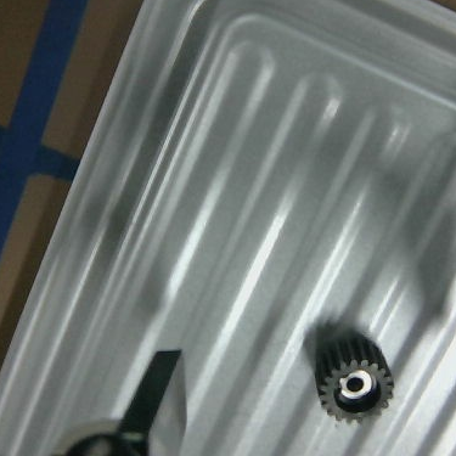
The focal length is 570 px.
jaw tip to the thin black gear distance: 8 mm
jaw tip to the ribbed metal tray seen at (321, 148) distance: 62 mm
